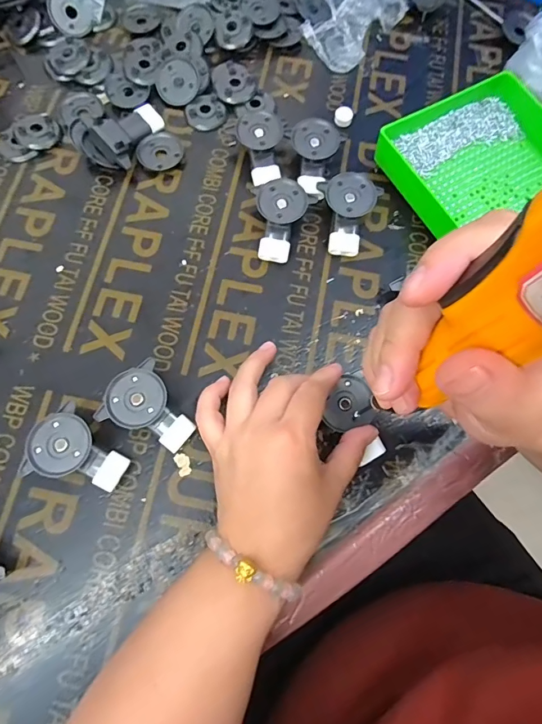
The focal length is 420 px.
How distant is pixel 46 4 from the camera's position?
43.4 centimetres

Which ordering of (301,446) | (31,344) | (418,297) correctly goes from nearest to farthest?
(418,297) → (301,446) → (31,344)

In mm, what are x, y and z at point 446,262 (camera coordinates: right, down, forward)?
(63, -36, 151)

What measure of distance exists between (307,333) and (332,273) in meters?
0.061

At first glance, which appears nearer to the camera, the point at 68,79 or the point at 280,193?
the point at 280,193

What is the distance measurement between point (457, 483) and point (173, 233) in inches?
12.32

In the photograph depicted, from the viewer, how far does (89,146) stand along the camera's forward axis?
38.4cm

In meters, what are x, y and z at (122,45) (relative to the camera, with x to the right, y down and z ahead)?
(-0.156, -0.332, 0.443)

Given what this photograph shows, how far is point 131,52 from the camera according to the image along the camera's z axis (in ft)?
1.433

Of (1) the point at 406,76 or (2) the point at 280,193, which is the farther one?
(1) the point at 406,76

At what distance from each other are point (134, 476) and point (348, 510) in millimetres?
162

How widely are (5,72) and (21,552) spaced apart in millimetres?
457

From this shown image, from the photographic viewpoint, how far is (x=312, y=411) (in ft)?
0.878

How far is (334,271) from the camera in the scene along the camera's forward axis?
372 mm

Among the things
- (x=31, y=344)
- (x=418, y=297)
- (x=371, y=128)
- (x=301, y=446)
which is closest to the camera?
(x=418, y=297)

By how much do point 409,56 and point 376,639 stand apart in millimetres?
558

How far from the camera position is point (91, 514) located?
307 millimetres

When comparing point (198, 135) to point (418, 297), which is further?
point (198, 135)

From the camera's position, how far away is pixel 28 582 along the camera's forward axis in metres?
0.293

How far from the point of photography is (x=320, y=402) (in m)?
0.274

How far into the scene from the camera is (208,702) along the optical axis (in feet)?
0.755

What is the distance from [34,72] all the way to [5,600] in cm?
48.4

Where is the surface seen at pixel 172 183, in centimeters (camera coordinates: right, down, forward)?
(-9.2, -16.6, 39.5)
